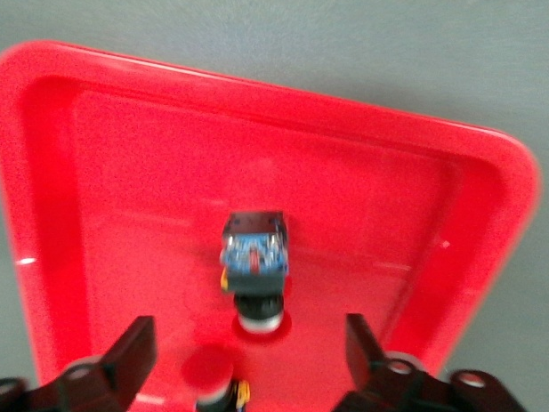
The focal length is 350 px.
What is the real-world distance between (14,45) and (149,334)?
0.156 m

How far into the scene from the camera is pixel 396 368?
10.5 centimetres

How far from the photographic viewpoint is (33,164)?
17.6cm

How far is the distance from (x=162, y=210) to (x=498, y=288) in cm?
22.2

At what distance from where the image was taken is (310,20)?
0.524ft

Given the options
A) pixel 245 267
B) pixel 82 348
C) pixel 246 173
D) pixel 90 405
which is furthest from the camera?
pixel 82 348

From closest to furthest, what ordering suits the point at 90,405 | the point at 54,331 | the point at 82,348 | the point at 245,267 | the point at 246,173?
the point at 90,405 < the point at 245,267 < the point at 246,173 < the point at 54,331 < the point at 82,348

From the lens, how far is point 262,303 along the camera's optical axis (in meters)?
0.186

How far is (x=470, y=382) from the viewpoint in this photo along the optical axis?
0.096 m

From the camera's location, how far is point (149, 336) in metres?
0.145

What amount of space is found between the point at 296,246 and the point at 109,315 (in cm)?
14.9

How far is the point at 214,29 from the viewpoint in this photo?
163 millimetres

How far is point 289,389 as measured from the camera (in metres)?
0.278

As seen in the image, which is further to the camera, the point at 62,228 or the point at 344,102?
the point at 62,228

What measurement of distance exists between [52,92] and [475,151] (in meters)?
0.202

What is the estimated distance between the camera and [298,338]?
251 mm

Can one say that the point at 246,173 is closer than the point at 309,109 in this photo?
No

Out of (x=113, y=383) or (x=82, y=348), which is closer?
(x=113, y=383)

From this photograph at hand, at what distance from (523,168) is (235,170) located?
14.0cm

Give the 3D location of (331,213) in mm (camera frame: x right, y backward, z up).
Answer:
(34, -203, -4)

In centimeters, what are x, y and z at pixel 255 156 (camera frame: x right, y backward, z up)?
(-1.0, -19.0, 2.7)

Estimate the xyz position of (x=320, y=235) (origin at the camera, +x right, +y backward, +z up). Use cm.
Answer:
(2.8, -21.0, -1.8)

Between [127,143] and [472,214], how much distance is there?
0.192 metres
